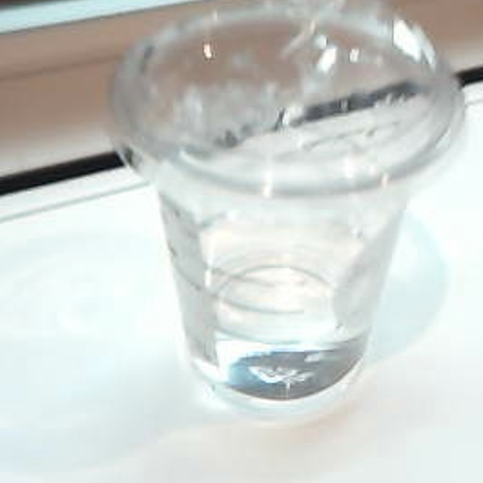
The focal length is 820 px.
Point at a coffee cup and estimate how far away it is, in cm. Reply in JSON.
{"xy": [283, 197], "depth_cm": 19.4}
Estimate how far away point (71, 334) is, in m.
0.282
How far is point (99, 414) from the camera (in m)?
0.256
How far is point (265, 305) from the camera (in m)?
0.225
